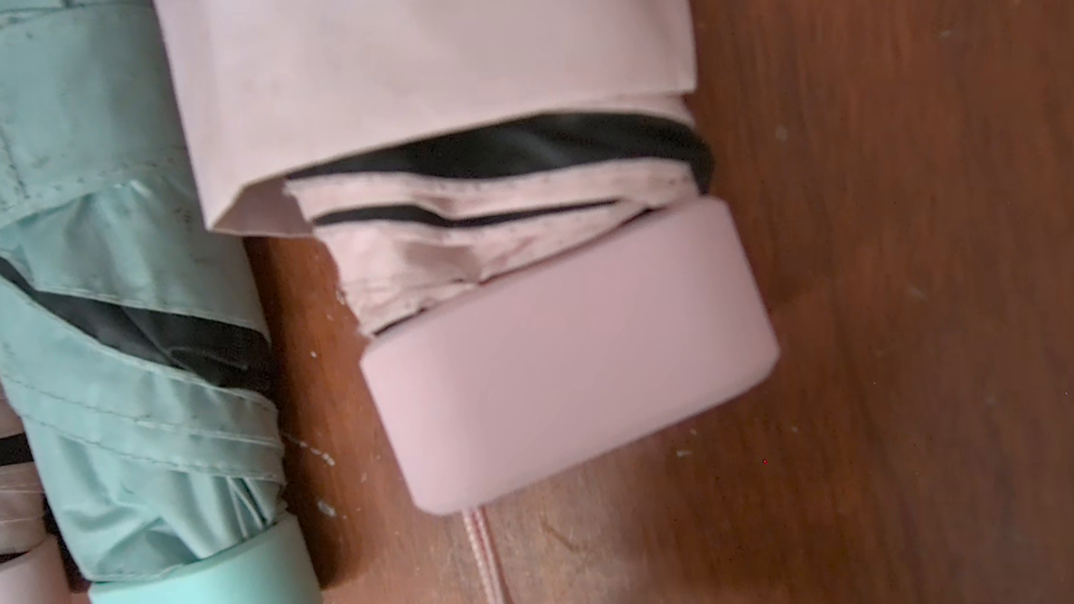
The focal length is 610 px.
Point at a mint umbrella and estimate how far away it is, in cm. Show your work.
Position in the image: (19, 120)
Edges: (2, 383), (258, 300)
Size in pixels = sqrt((258 - 2)^2 + (383 - 300)^2) = 269 px
Physical size ≈ 5.2 cm
Distance from the camera = focal length * physical size / size in pixels = 610 * 5.2 / 269 = 11.8 cm
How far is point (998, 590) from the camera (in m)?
0.095
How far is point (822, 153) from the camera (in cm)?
9.3
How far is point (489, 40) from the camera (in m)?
0.070
